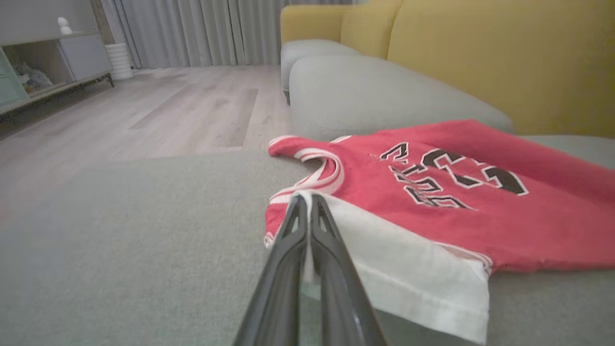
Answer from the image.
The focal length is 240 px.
### Need depth of pixel 548,179 from the camera. (in m)
0.25

### what is distance of pixel 484,222 to the camera
(in m)
0.20

### For this image, determine the depth of pixel 154,134. (in m)
1.30

